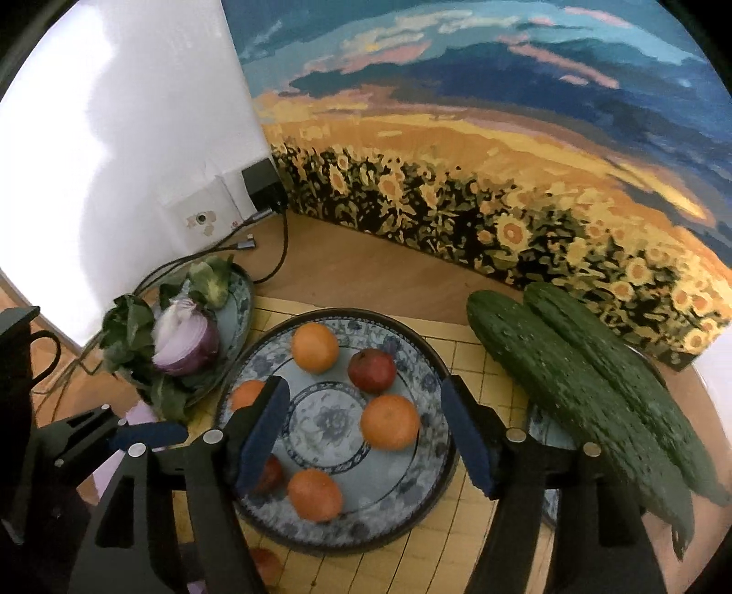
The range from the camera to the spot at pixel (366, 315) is 210 mm.
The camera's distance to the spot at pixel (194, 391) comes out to 203 mm.
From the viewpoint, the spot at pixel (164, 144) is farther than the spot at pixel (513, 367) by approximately 82 mm.
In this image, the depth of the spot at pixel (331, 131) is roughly 218 mm.
